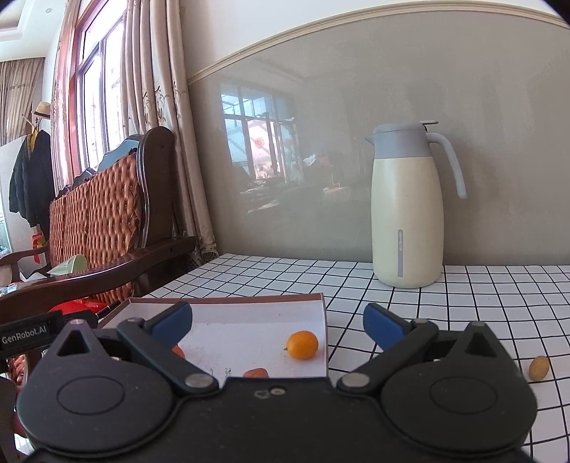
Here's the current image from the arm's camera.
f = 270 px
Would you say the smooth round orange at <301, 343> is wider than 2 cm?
Yep.
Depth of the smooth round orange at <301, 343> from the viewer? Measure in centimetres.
29.1 cm.
